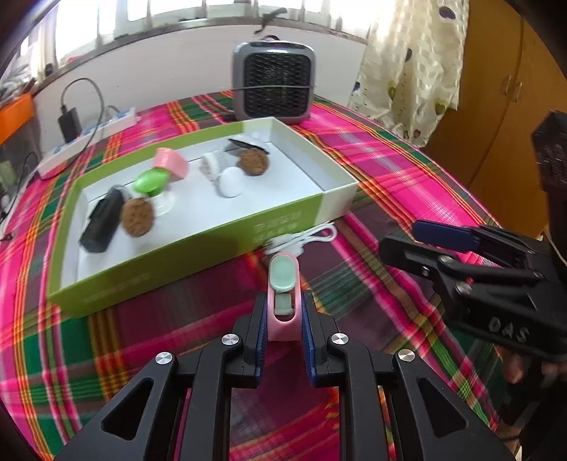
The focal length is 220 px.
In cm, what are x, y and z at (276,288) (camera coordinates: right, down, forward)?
(-0.3, 2.4, 11.0)

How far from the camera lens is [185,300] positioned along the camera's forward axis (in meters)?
0.126

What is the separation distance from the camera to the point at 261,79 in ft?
0.752

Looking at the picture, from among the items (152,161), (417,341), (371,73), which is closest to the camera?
(417,341)

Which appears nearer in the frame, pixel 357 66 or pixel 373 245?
pixel 373 245

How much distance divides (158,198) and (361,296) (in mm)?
176

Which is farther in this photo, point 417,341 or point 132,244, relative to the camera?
point 132,244

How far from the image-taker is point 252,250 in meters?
0.148

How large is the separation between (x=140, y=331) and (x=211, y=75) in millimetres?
591

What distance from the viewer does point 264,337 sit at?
8.8 centimetres

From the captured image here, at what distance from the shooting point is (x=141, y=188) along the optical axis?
0.469 ft

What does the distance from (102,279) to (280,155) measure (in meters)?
0.209

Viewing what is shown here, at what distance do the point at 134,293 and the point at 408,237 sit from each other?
22.3 centimetres

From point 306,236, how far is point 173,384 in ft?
0.423

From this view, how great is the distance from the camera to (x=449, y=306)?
69mm

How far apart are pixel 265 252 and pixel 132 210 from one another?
0.106 m

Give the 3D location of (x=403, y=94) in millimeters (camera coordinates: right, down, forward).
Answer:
(427, -521, 554)

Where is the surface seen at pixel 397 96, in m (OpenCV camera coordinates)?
(0.395, -0.503, 0.557)

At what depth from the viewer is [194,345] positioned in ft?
0.357

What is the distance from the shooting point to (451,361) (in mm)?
105

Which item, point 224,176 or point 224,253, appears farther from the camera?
point 224,176

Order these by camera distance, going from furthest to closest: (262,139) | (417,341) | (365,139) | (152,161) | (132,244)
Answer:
(365,139) > (262,139) > (152,161) > (132,244) > (417,341)

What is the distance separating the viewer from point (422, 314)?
0.130 m
